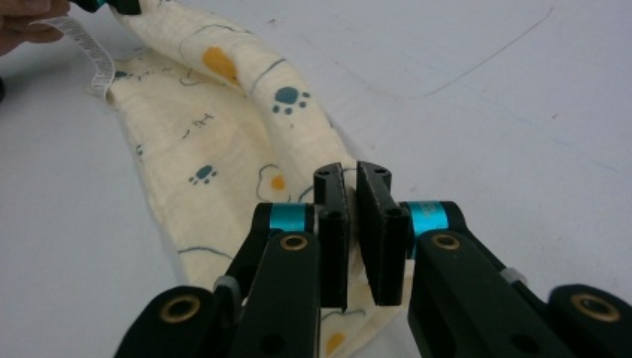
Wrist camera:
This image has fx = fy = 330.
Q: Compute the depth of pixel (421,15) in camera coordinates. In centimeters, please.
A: 24 centimeters.
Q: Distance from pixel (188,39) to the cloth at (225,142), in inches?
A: My estimate is 3 inches.
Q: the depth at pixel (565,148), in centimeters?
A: 15 centimeters or so.
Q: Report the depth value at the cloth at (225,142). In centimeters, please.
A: It's 21 centimeters away.
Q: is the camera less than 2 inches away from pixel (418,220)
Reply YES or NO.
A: NO.
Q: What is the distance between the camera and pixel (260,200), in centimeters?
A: That's 17 centimeters.
